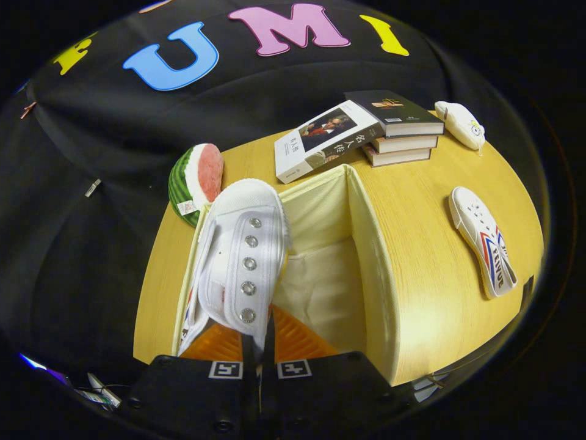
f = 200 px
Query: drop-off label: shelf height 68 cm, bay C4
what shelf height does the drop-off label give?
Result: The label gives a shelf height of 68 cm.
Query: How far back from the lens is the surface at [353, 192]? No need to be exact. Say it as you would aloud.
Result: twenty-two centimetres
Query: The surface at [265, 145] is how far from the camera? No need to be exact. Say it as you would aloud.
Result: sixty-four centimetres
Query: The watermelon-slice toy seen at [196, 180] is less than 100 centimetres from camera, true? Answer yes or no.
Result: yes
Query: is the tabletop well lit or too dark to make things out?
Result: well lit
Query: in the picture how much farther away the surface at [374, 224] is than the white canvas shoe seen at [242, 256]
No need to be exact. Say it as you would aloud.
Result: four centimetres
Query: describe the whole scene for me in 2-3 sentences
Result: A gripper with orange fingers is holding a white shoe over an open cream fabric bin on a light wood table. Around the bin are a watermelon-slice toy, some books, a second white shoe and a small white object. Behind the table is a black cloth with big colorful letters on it.
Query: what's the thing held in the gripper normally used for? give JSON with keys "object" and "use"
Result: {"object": "shoe", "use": "worn on the foot for walking"}
